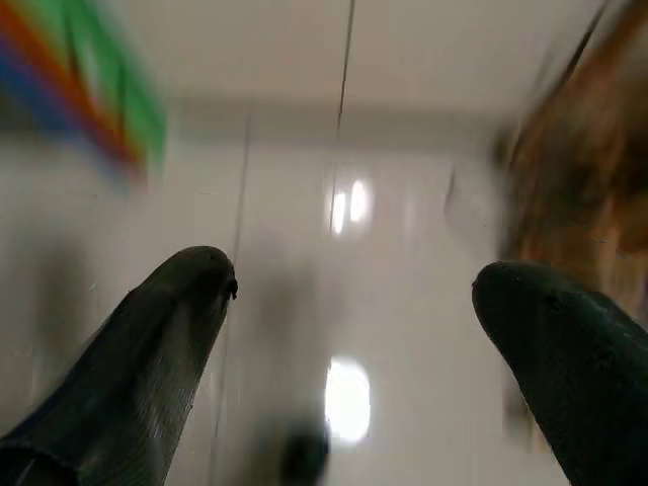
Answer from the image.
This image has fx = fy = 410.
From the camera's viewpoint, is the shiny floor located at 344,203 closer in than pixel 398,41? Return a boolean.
False

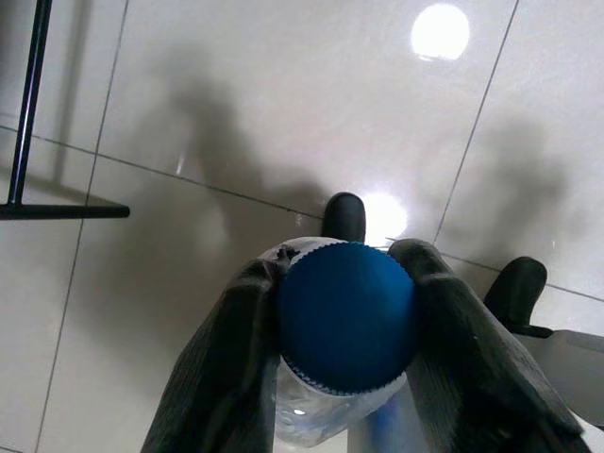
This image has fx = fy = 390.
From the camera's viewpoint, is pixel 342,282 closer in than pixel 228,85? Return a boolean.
True

